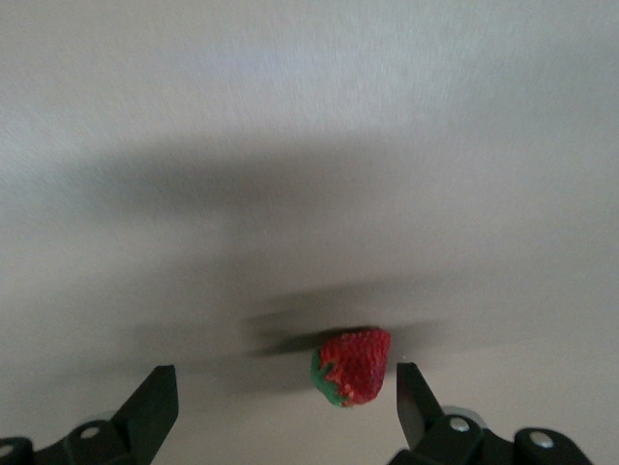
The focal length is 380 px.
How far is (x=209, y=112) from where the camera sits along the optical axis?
0.485 ft

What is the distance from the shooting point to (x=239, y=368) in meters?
0.181

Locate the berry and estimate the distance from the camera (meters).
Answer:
[353,367], 0.156 meters

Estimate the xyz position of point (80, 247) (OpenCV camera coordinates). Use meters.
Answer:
(-0.101, 0.006, 0.162)

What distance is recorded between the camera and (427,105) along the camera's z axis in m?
0.148

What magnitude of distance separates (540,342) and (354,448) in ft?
0.349

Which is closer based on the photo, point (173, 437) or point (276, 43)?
point (276, 43)

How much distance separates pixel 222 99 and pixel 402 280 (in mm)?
108

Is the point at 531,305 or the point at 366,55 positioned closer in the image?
the point at 366,55

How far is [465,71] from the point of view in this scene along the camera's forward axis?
14.5 centimetres

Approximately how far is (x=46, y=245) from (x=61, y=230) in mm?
10

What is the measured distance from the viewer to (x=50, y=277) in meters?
0.165

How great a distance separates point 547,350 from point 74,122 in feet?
0.766

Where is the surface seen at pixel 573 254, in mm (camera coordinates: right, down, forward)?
(117, 9, 166)

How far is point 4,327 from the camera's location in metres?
0.172

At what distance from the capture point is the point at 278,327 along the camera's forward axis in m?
0.175

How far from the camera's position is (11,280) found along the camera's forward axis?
0.165m

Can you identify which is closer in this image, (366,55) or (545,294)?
(366,55)
